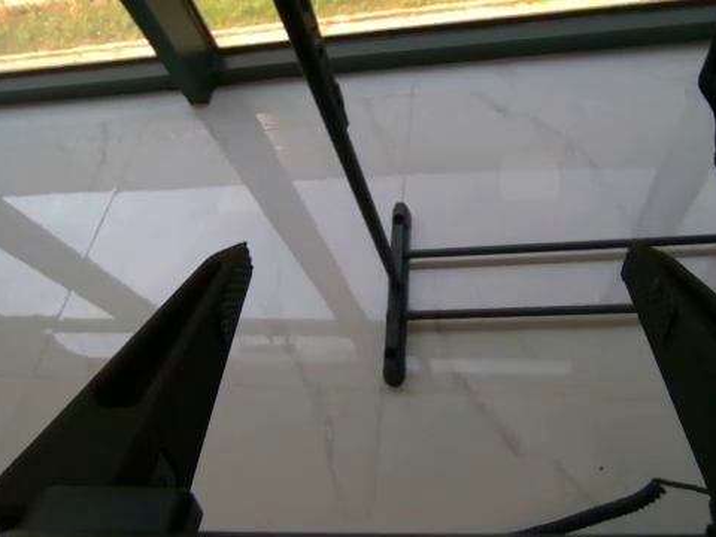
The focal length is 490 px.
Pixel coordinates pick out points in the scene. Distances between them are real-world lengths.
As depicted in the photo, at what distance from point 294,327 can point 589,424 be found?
0.48 meters

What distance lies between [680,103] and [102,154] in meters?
1.19

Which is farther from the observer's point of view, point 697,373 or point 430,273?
point 430,273

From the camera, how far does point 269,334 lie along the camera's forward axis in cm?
83.4

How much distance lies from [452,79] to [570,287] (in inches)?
20.00

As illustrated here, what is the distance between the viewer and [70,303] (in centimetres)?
94.7

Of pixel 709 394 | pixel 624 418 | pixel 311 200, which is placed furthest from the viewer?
pixel 311 200

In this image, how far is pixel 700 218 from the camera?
2.469ft

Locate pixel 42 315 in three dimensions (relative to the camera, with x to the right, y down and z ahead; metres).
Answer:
(-0.578, 0.087, 0.944)

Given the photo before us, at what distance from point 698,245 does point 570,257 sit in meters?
0.20

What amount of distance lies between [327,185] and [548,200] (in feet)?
1.35

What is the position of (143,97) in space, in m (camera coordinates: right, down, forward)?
(-0.507, -0.408, 1.207)

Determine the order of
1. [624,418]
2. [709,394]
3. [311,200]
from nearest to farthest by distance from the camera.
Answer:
1. [709,394]
2. [624,418]
3. [311,200]

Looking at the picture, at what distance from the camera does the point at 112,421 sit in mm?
139

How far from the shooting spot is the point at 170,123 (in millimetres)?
1139

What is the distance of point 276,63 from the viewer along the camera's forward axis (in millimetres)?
1101

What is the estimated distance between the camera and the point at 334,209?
0.93 metres

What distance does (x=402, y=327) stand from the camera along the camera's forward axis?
0.78 metres

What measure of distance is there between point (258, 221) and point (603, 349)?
0.64 meters

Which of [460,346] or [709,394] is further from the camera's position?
[460,346]

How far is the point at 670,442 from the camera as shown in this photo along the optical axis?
2.056 feet

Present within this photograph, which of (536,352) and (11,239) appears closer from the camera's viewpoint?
(536,352)

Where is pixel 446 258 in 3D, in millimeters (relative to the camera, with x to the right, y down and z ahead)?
(153, -17, 828)
